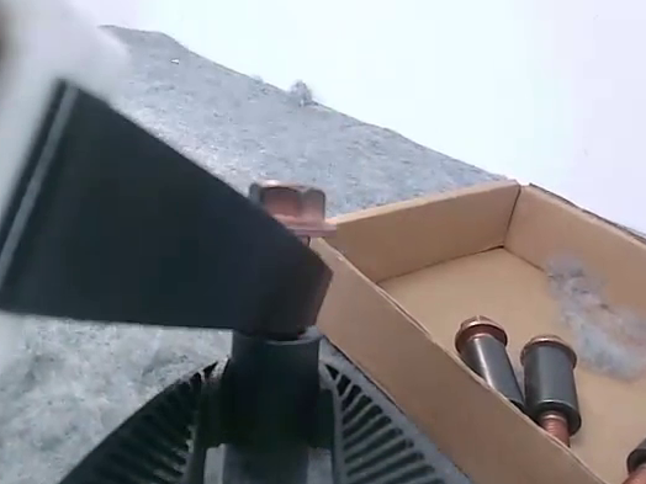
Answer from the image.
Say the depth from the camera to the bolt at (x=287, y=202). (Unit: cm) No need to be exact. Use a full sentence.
Seen from the camera, the bolt at (x=287, y=202) lies at a depth of 11 cm.
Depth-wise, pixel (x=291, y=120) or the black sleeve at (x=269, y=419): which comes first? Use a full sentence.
Checking pixel (x=291, y=120) against the black sleeve at (x=269, y=419), the one with less depth is the black sleeve at (x=269, y=419).
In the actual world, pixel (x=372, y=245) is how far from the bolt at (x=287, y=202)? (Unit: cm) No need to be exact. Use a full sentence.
From pixel (x=372, y=245) to the bolt at (x=287, y=202) it is 15 cm.
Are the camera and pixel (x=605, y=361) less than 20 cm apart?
no
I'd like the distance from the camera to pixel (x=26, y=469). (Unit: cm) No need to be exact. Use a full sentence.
From the lens, pixel (x=26, y=469) is about 15 cm away.
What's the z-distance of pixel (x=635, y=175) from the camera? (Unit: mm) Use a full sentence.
In this image, the depth of pixel (x=635, y=175) is roughly 374 mm.
